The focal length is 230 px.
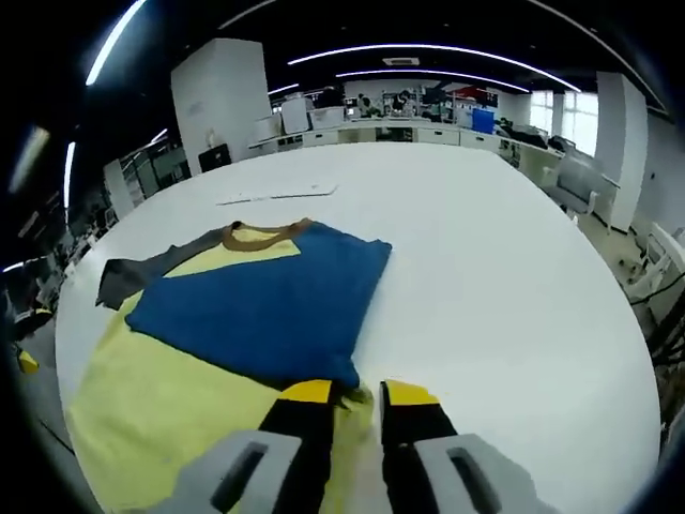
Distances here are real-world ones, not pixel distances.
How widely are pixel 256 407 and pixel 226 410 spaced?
0.077ft

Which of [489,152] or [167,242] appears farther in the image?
[489,152]

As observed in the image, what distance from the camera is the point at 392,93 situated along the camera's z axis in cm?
463.4

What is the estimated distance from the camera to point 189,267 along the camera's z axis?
242 mm

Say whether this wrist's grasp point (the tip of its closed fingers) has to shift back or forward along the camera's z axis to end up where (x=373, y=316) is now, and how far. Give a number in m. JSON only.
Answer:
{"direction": "forward", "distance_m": 0.038}

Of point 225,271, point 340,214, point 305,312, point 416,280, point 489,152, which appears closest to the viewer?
point 305,312

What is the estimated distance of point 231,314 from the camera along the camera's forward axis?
17.2 centimetres

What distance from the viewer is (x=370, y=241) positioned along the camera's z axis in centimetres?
23.3

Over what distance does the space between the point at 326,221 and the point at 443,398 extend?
247mm

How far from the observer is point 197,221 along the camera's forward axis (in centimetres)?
38.4

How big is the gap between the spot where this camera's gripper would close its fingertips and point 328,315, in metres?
0.052

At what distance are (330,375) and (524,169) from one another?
11.670 ft

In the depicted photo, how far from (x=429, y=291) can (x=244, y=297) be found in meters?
0.161

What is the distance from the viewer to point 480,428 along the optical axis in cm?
9.2

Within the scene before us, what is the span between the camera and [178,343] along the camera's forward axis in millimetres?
152

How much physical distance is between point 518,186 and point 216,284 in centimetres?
56.3

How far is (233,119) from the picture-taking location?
6.628 feet

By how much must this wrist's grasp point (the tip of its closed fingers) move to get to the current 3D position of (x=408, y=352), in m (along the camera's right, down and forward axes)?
(0.024, -0.005, 0.012)

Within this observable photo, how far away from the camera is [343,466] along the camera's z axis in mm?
87

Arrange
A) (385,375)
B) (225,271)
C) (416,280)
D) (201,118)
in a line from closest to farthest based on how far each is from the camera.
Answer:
(385,375) < (416,280) < (225,271) < (201,118)

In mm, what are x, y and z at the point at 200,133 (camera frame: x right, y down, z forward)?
(-1949, -1809, 1939)

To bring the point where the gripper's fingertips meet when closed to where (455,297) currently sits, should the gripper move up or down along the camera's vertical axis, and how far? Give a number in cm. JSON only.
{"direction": "up", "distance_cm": 3.8}

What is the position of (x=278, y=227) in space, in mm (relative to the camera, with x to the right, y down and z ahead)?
(-102, -65, 290)

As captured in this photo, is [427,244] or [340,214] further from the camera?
[340,214]

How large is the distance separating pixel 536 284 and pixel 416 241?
13.6 centimetres

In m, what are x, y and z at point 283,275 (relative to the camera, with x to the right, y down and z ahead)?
(-0.067, 0.000, 0.204)

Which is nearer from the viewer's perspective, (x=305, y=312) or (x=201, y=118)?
(x=305, y=312)
